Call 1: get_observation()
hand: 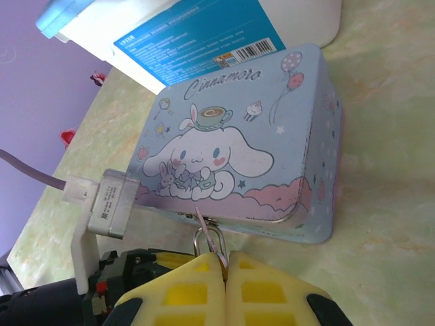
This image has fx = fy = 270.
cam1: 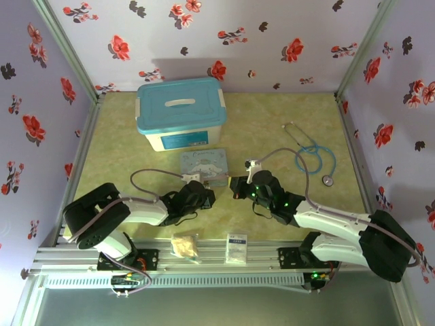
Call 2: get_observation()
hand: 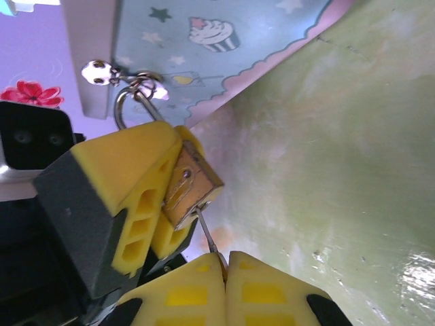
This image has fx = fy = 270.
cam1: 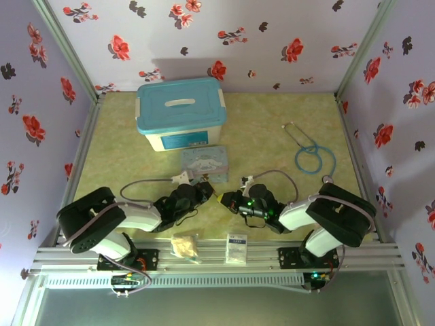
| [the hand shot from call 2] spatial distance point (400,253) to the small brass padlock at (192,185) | 0.077m |
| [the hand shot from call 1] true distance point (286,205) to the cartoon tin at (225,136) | 0.074m |
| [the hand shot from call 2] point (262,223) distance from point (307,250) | 0.040m |
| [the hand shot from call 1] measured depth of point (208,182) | 0.185m |
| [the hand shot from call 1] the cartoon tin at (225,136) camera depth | 0.194m |
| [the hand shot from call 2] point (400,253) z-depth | 0.090m |
